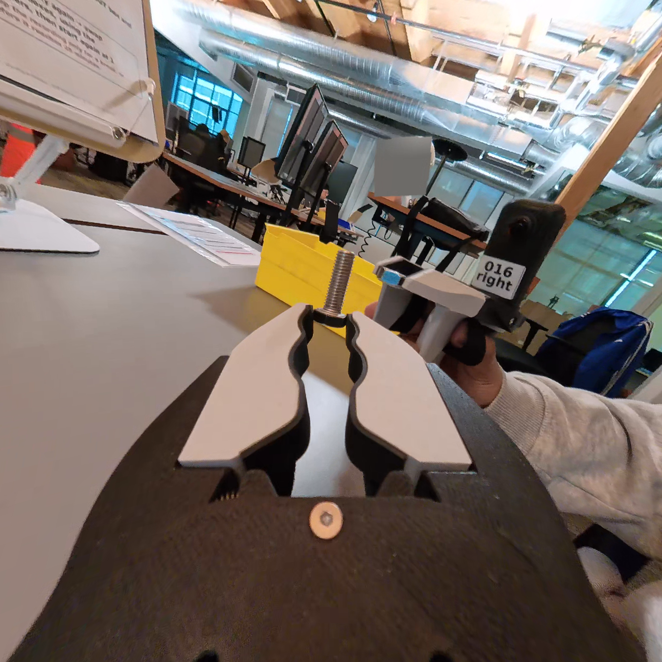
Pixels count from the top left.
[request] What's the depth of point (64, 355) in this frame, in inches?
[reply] 7.9in, roughly.
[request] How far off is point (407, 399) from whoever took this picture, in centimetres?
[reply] Roughly 7.9cm from the viewpoint.
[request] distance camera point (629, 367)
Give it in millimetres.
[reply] I'd say 1638mm.
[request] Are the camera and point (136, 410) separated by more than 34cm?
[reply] No
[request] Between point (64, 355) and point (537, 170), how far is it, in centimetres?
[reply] They're about 607.4cm apart.
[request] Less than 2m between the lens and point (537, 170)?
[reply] No
